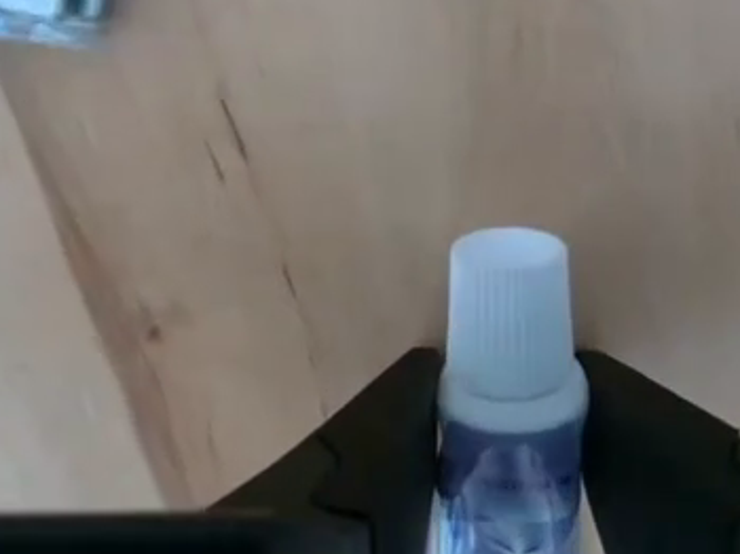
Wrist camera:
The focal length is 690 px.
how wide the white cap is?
0.016 meters.

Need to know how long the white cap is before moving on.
0.022 meters.

